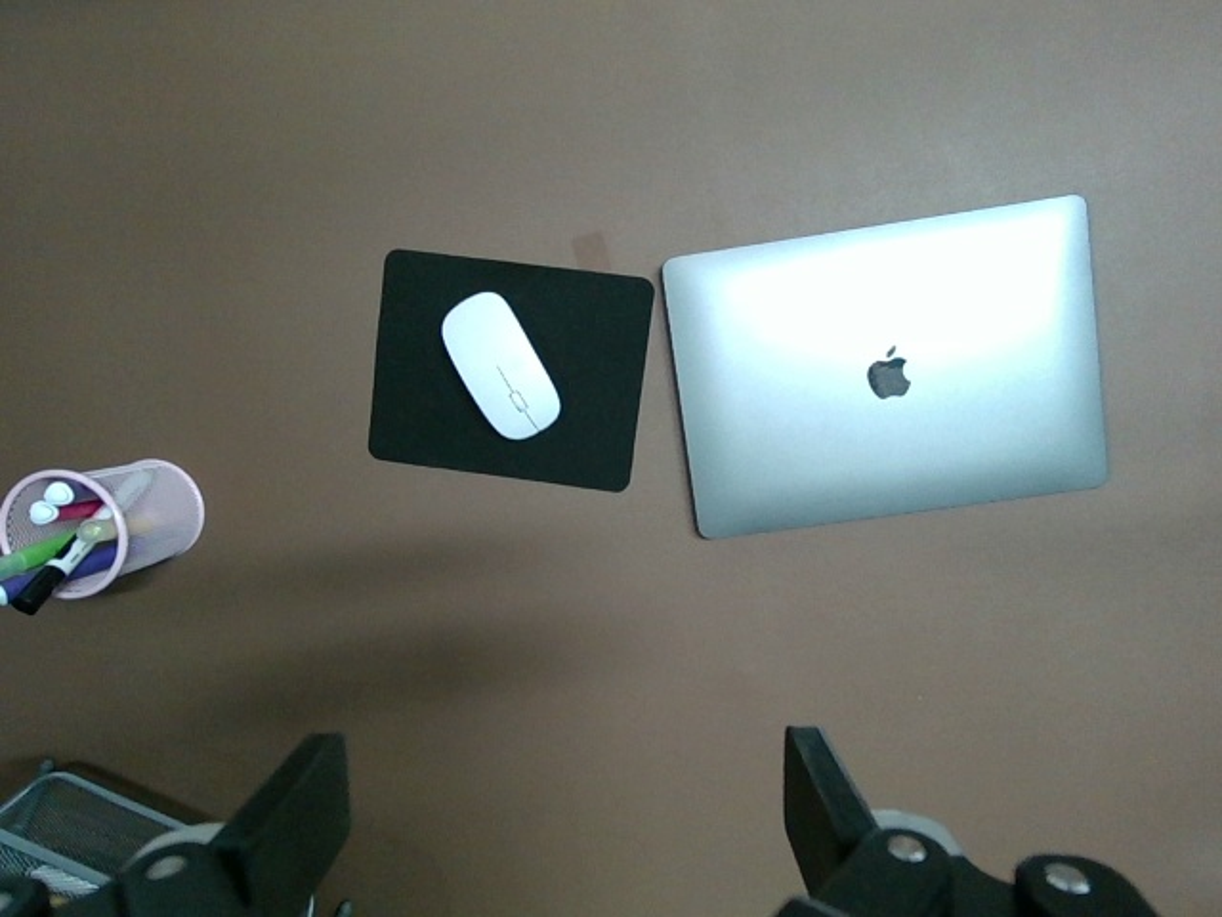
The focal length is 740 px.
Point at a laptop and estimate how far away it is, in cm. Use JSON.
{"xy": [902, 367], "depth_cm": 53.8}
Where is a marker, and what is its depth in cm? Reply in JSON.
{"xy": [44, 514], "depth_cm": 47.4}
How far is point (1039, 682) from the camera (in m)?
0.56
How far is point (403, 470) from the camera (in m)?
0.58
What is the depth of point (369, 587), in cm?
59.1
